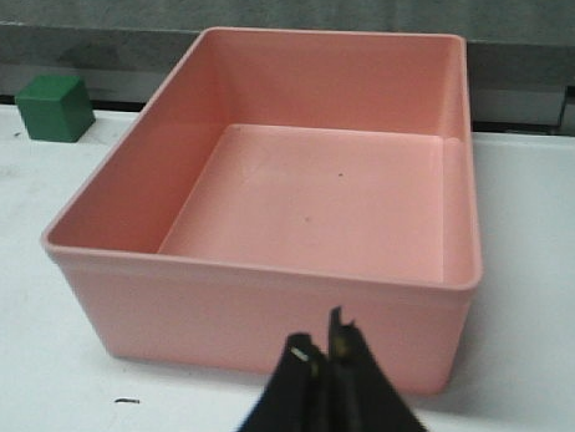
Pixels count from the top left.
What distance is the spot at (157, 331) from the camera at? Answer in cm.
37.1
What's the camera depth reading for the spot at (31, 93)? Answer in cm.
60.1
How far apart are the spot at (157, 331) and the spot at (31, 93) in real space, point to point? Answer in cm.
33.9
Give the depth of the spot at (132, 51) relative to the camera. Answer in cm.
61.4
